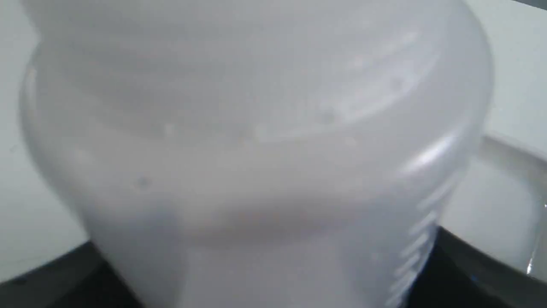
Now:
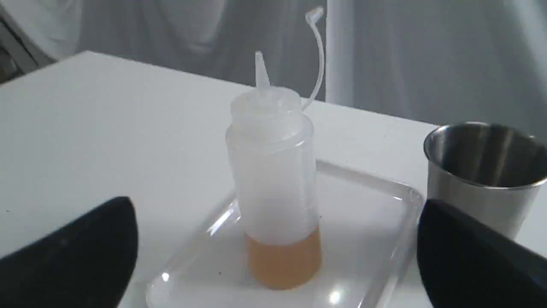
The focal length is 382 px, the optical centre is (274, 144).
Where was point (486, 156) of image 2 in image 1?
out of view
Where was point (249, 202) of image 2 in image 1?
out of view
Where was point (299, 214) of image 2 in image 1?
out of view
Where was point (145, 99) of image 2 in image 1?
out of view
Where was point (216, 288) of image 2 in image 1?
out of view
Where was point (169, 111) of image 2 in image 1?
out of view
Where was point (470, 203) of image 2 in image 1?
out of view
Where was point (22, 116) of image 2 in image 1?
out of view
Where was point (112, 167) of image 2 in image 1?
out of view
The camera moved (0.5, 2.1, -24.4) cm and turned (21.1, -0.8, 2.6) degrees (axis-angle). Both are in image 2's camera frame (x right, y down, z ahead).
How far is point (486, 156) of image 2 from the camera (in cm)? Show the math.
Same point in image 1: out of view, so can't triangulate
Depth ≈ 33.5 cm
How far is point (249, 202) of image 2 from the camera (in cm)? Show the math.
Same point in image 1: out of view, so can't triangulate
Depth ≈ 30.1 cm
